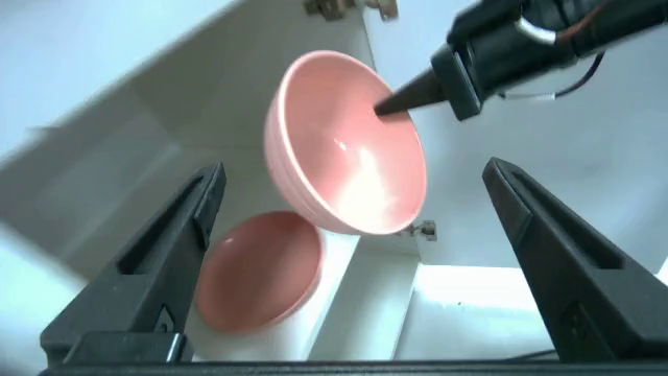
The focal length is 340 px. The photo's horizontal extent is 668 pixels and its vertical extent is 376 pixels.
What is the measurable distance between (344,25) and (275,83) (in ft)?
0.464

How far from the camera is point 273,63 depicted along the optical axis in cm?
47.6

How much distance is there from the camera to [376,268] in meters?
0.715

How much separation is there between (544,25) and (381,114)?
0.456ft

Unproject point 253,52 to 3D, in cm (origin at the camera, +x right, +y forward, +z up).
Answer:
(-11.3, 47.8, 19.9)

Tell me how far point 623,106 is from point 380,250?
428 mm

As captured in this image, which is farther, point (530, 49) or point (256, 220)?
point (256, 220)

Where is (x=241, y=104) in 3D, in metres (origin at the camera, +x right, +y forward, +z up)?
(-0.150, 0.554, 0.146)

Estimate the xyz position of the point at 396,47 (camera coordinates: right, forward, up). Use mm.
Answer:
(74, 407, 175)

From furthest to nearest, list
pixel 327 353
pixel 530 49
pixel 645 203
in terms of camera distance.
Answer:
1. pixel 327 353
2. pixel 645 203
3. pixel 530 49

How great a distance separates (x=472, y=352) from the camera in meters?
0.671

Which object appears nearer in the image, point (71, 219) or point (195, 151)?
point (71, 219)

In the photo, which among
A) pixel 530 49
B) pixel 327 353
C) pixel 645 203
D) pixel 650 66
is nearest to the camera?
pixel 530 49

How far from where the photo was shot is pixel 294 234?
1.436ft

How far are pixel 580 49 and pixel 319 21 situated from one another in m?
0.282

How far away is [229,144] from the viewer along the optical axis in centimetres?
63.3

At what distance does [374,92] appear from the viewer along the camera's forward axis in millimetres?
317

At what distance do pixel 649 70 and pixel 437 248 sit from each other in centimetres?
37.6

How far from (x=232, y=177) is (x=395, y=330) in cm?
40.3

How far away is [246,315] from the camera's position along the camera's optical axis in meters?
0.377

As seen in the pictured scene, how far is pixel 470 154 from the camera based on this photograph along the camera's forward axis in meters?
0.479

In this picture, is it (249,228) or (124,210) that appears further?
(124,210)

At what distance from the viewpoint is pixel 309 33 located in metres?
0.427
